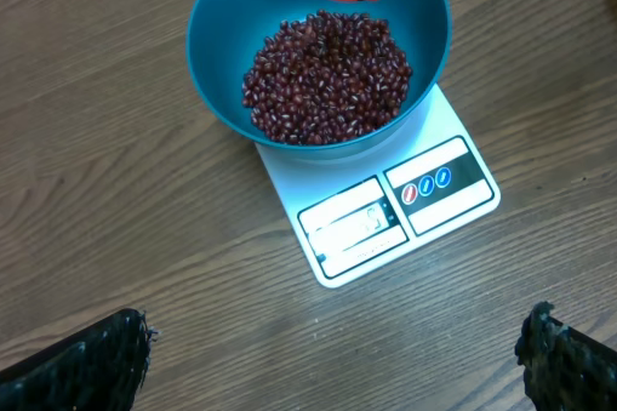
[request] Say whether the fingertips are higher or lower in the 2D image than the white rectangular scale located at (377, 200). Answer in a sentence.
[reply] The fingertips are lower in the 2D image.
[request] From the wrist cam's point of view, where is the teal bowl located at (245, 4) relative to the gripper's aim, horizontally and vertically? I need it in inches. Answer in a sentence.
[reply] The alignment correction needed for the teal bowl located at (245, 4) in the end effector's frame is 2.7 inches to the left and 2.8 inches up.
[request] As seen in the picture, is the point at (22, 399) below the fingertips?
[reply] Yes.
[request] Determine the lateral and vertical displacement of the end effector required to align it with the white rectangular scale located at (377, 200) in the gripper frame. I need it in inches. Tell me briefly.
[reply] Move 1.1 inches to the right and 2.5 inches down.
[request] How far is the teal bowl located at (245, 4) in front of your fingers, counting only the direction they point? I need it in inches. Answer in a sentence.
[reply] The along-axis distance from the fingertips to the teal bowl located at (245, 4) works out to 9.8 inches.
